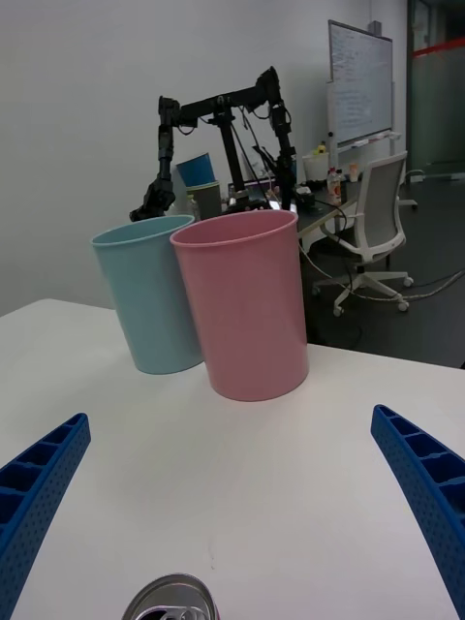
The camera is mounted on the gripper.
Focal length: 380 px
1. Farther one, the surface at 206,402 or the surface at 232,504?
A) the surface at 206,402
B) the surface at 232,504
A
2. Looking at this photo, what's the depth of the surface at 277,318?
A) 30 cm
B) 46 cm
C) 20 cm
B
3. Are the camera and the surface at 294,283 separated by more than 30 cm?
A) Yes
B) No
A
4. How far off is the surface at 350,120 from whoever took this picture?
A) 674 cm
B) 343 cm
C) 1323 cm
B
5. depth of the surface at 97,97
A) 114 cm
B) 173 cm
B
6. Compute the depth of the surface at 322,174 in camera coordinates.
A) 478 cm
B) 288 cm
B
